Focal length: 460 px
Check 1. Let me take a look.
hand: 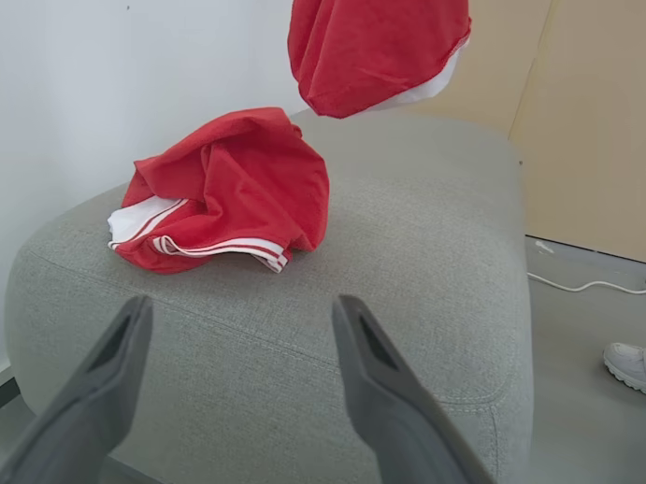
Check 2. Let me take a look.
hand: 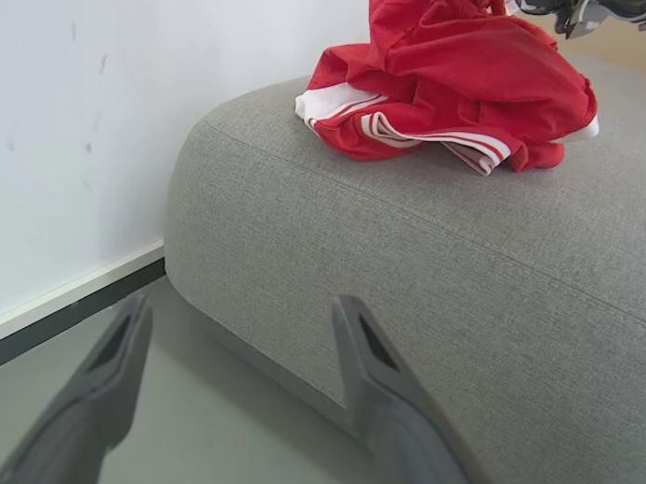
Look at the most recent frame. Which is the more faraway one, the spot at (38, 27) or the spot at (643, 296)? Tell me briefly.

I'd go with the spot at (38, 27).

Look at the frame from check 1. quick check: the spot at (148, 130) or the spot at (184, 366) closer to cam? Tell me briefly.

The spot at (184, 366), I think.

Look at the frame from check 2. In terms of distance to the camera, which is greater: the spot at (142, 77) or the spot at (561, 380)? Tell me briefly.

Farther: the spot at (142, 77)

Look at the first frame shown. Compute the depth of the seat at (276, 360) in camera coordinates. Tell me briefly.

37.3 cm or so.

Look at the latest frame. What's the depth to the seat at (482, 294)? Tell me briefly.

Somewhere near 37.1 cm.

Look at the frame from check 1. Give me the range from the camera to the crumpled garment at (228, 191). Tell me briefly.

About 41.9 cm from the camera.

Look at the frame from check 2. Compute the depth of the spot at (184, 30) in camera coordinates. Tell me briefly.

I'd say 57.9 cm.

